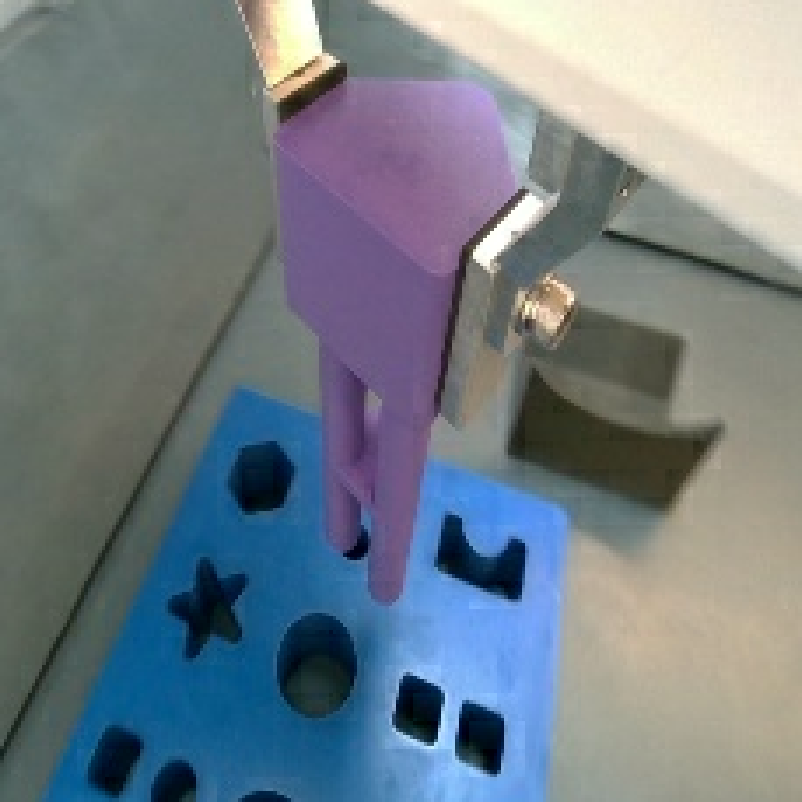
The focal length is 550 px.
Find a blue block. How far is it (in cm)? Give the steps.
Position in the image: (439, 744)
Endpoints: (128, 625), (554, 659)
Span in the image = sqrt((554 - 128)**2 + (659 - 625)**2) = 427 px
Actual span ~ 23.1 cm
Depth = focal length * actual span / span in the image = 550 * 23.1 / 427 = 29.8 cm
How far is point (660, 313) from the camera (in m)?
0.488
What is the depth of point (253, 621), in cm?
30.1
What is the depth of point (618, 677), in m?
0.337
